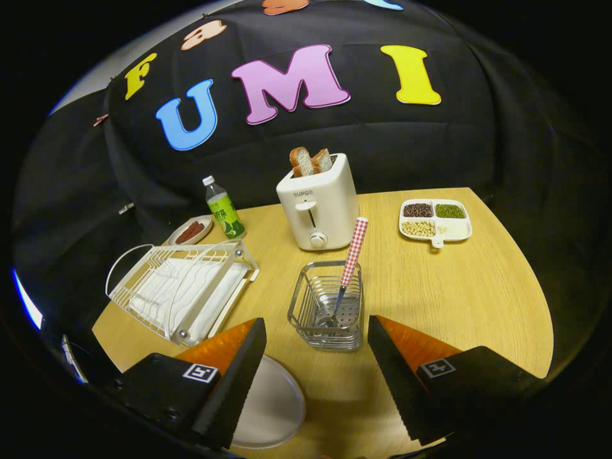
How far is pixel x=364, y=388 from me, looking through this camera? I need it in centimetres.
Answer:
About 16.5cm from the camera.
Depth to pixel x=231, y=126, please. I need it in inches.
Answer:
About 24.3in.
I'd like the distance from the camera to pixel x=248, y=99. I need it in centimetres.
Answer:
Roughly 54.8cm from the viewpoint.
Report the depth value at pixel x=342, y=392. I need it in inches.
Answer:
Pixel x=342, y=392 sits about 6.6in away.
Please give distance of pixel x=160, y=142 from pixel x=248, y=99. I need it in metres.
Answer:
0.476m
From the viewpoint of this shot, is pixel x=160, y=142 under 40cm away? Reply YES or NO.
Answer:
NO
